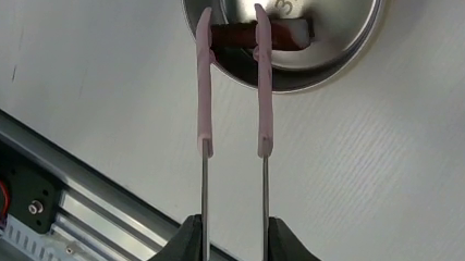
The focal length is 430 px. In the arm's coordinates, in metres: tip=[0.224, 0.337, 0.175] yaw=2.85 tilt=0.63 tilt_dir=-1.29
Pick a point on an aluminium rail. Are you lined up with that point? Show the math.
Aluminium rail: pixel (111, 224)
Where the gripper would land if lowered vertically: (326, 122)
Gap right in the image: about -0.195 m
Gap up in the image: about -0.113 m
Image right, in the arm's axes = (cos(yaw), sin(yaw)) = (cos(2.85), sin(2.85)) = (-0.958, 0.287)
Image up, in the arm's axes = (-sin(yaw), cos(yaw)) = (-0.287, -0.958)
Move = gap right * image right + gap up * image up = -0.195 * (-0.958, 0.287) + (-0.113) * (-0.287, -0.958) = (0.219, 0.052) m
Goal = tip + move = (0.224, 0.337) + (0.219, 0.052) = (0.443, 0.389) m
Length of the move = sqrt(0.219^2 + 0.052^2) = 0.225 m
Lined up (within 0.02 m)? 0.225 >= 0.02, so no
